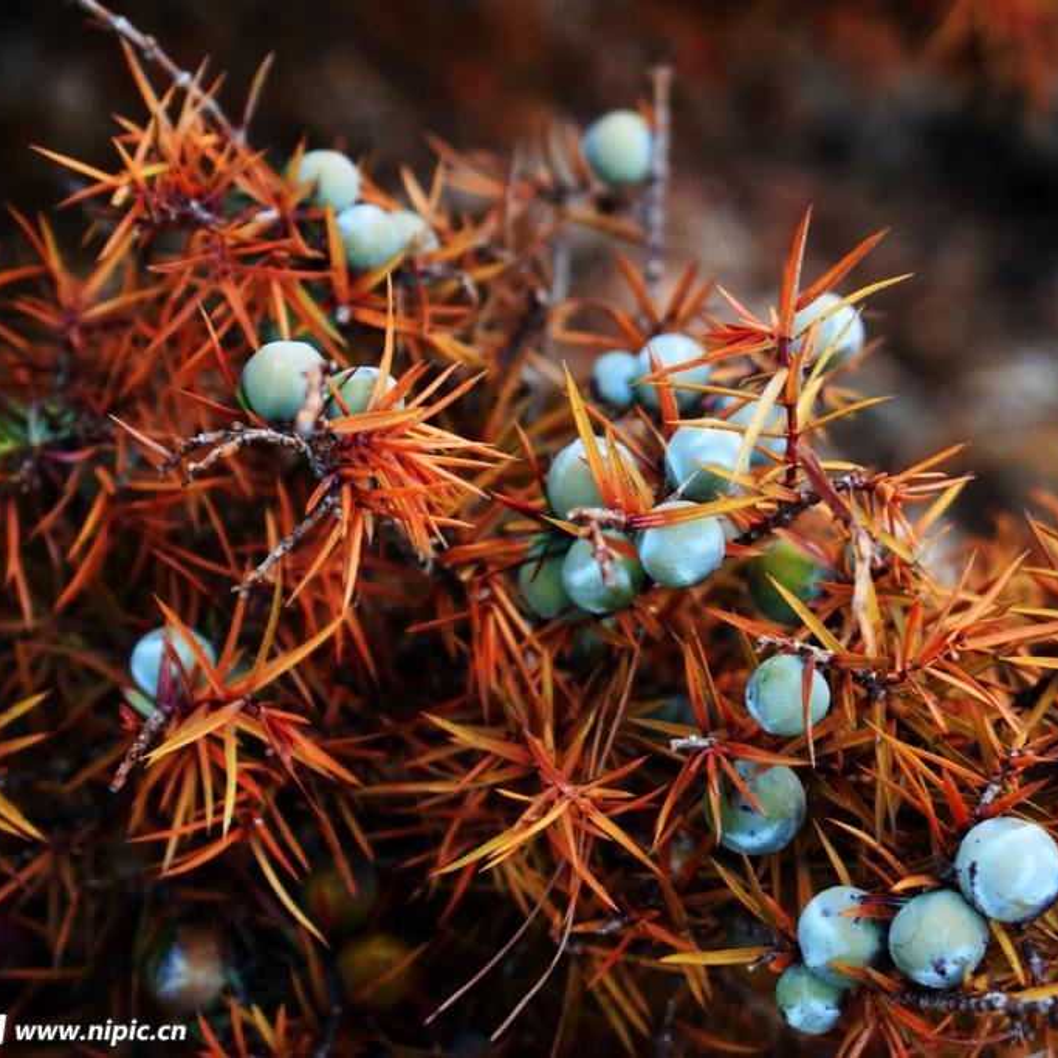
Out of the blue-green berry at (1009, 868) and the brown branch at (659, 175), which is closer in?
That's the blue-green berry.
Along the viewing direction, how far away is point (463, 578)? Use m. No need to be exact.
Around 0.13 m.
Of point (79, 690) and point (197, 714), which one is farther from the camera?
Point (79, 690) is deeper.
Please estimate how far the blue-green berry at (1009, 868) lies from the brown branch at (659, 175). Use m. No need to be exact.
approx 0.09 m
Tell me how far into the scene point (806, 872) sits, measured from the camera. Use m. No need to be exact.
0.13 m, roughly.
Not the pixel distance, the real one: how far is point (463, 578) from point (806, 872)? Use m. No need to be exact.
I get 0.04 m.
